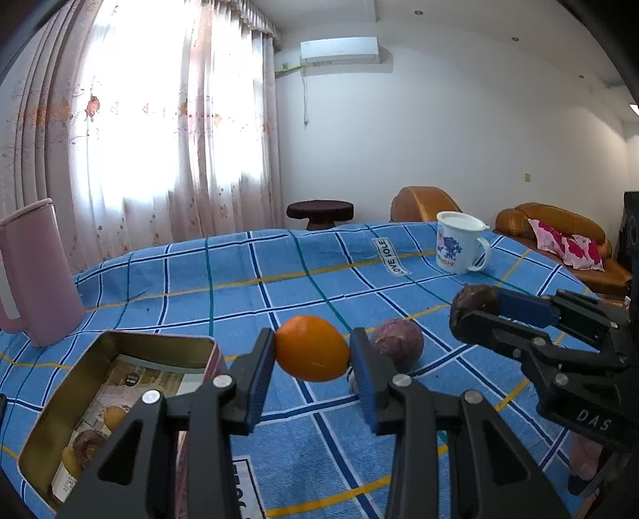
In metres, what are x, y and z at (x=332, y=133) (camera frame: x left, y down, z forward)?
(-0.210, -1.435, 2.204)

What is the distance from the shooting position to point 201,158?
4.229ft

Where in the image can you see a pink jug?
(30, 271)

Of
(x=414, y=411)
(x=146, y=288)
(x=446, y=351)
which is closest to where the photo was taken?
(x=414, y=411)

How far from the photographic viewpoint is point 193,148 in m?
1.169

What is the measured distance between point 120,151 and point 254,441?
1232mm

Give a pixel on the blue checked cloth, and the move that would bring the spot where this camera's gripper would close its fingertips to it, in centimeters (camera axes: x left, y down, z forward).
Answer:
(240, 287), offset (10.9, -1.3, 22.9)

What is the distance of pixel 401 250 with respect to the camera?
43.9 cm

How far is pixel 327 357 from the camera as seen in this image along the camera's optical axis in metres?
0.113

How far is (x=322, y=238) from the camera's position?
422 millimetres

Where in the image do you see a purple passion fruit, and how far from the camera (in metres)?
(397, 345), 0.187 metres

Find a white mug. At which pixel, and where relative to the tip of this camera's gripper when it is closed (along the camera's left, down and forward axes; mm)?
(459,247), offset (-257, -80, 238)

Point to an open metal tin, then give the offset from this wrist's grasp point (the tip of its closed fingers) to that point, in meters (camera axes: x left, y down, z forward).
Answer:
(120, 383), offset (0.197, 0.079, 0.043)

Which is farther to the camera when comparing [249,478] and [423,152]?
[423,152]

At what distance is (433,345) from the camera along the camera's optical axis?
0.758 feet

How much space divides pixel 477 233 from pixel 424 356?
26.3 cm

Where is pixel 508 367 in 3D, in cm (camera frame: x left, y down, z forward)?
(-20.2, 9.7, 17.7)

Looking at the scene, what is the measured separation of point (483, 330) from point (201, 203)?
1.558 m

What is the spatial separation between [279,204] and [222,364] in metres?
2.387

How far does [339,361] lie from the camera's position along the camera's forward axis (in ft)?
0.378

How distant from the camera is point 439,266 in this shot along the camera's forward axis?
0.422 metres

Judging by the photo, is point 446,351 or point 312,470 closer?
point 312,470

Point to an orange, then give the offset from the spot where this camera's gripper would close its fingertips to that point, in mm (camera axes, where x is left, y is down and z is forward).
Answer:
[312,347], offset (0, 1, -18)
